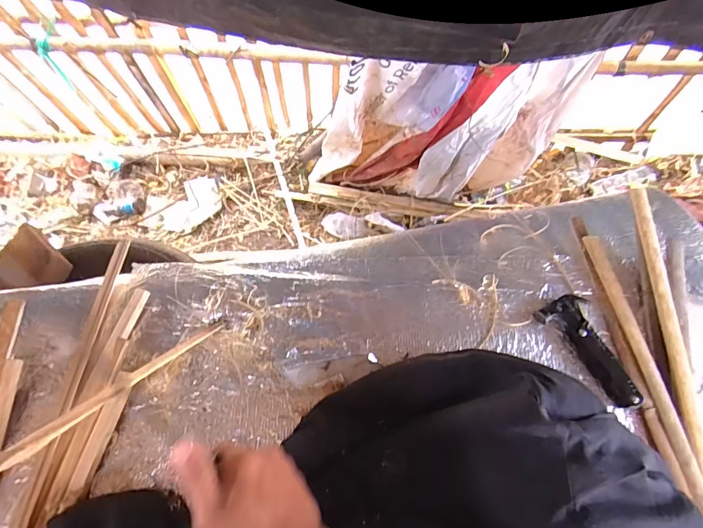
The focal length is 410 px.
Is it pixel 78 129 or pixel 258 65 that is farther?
pixel 78 129

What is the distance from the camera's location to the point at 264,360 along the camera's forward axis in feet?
1.765

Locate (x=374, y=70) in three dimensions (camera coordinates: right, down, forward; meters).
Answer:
(0.054, -0.454, 0.953)

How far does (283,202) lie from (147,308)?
801 mm

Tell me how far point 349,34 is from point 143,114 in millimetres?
935

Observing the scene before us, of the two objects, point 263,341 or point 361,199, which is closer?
point 263,341

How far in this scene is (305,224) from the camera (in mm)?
1304

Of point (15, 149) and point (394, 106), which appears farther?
point (15, 149)

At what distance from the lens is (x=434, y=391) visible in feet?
1.499

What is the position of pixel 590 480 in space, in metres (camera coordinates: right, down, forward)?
(0.216, 0.195, 0.365)

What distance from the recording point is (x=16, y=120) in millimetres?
1563

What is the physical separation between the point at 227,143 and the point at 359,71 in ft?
2.514

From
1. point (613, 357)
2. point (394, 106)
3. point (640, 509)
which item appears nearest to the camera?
point (640, 509)

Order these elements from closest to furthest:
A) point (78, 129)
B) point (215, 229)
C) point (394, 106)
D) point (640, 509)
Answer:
1. point (640, 509)
2. point (394, 106)
3. point (215, 229)
4. point (78, 129)

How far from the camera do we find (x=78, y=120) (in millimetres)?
1486

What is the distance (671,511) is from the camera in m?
0.386

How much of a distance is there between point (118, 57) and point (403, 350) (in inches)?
46.64

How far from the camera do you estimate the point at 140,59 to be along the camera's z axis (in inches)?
46.19

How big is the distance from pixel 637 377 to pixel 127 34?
1.349m

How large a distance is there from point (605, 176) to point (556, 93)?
1.643 ft

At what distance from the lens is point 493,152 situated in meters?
1.189

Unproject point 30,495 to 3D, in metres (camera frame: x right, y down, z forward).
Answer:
(-0.368, 0.265, 0.463)

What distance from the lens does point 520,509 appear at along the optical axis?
0.372 meters
